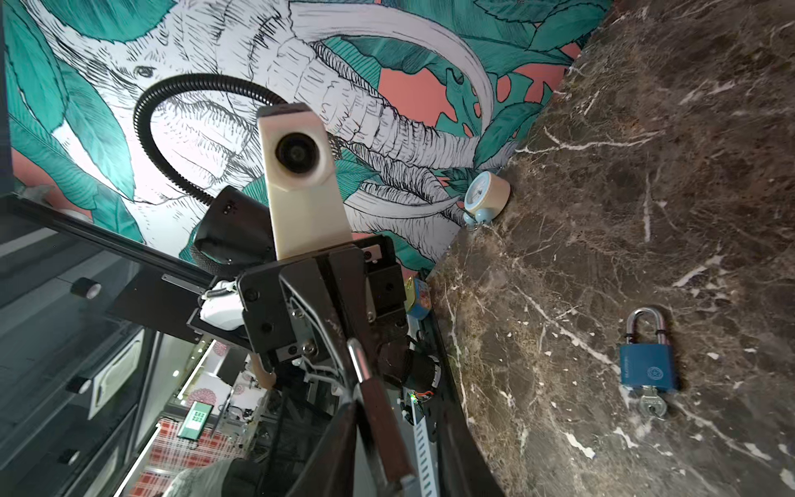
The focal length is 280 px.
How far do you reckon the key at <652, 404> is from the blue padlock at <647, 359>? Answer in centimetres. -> 3.4
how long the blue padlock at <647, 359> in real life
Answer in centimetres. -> 6.9
